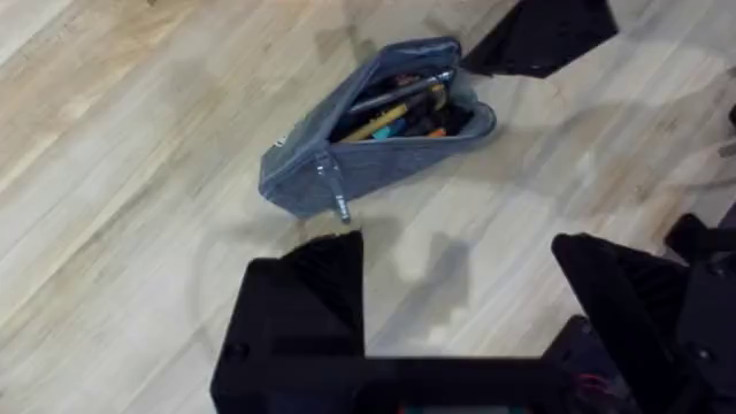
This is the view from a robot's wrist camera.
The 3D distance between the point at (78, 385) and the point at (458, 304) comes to 38 cm.
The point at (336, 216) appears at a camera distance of 44 cm.
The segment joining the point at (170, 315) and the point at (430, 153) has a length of 30 cm.
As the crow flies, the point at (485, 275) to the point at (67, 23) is 50 cm.
